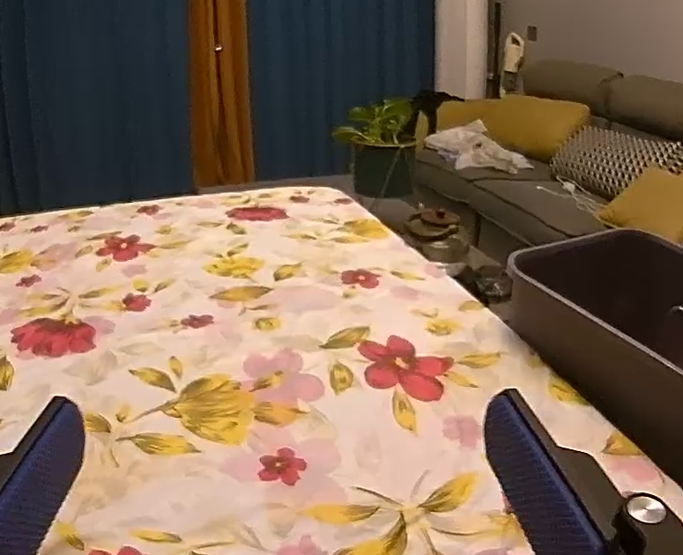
- Not the pixel distance, the real one: how far is the floral tablecloth at x=159, y=368 from the surface at x=158, y=431? (in inches)
= 2.8
- Which is the more distant of the surface at x=105, y=131 and the floral tablecloth at x=159, y=368?
= surface at x=105, y=131
- Is the surface at x=374, y=337 more than 26 inches from where the picture was taken? (yes/no)
= No
- What is the depth value of the surface at x=158, y=431? (in inches)
= 12.3
- Find the depth of the surface at x=371, y=136. (in inches)
= 57.3
- From this vantage point, how far off is the surface at x=326, y=358? (in inches)
= 15.6
- Could you estimate how far the surface at x=676, y=508 is from the camera? (in inches)
= 9.7
- How far into the scene is the surface at x=36, y=21, counting from the camera? (in inches)
= 96.5
